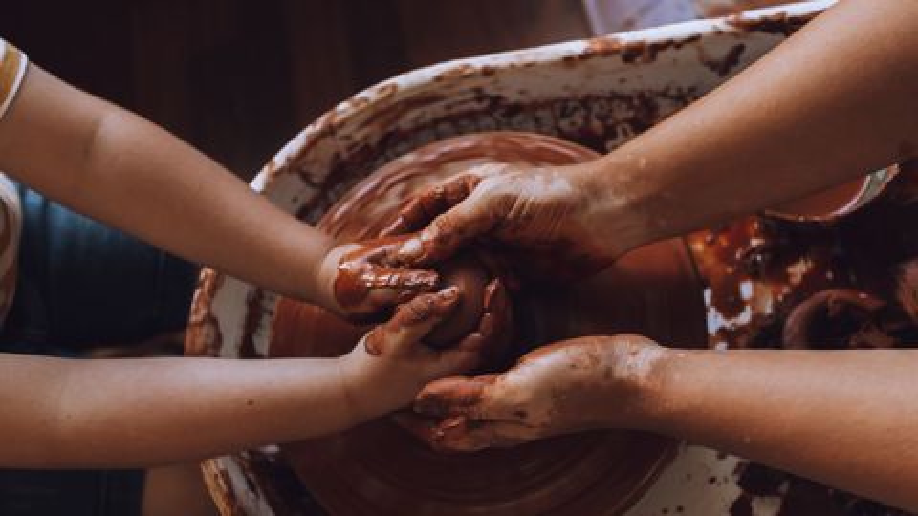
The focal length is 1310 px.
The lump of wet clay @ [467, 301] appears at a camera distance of thirty-one inches.
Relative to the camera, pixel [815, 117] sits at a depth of thirty-one inches.
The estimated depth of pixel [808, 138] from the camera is thirty-one inches.
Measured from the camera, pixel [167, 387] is thirty-two inches away.
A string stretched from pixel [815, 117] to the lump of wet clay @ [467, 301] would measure nine inches.
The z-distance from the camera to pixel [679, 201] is thirty-three inches.
